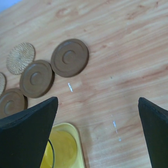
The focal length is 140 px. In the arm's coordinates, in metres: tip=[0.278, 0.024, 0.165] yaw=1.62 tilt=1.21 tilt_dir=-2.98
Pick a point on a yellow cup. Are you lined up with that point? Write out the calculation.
Yellow cup: pixel (60, 151)
Where the gripper would land if lowered vertically: (120, 114)
Offset right in the picture ≈ -0.094 m
Offset up in the picture ≈ -0.064 m
Picture right, in the arm's axes = (cos(yaw), sin(yaw)) = (cos(1.62), sin(1.62)) = (-0.049, 0.999)
Picture up, in the arm's axes = (-sin(yaw), cos(yaw)) = (-0.999, -0.049)
Move = offset right * picture right + offset up * picture up = -0.094 * (-0.049, 0.999) + (-0.064) * (-0.999, -0.049) = (0.069, -0.091) m
New position = tip + move = (0.278, 0.024) + (0.069, -0.091) = (0.347, -0.067) m
Length of the move = sqrt(0.069^2 + (-0.091)^2) = 0.114 m
Lined up (within 0.02 m)? 0.114 >= 0.02, so no
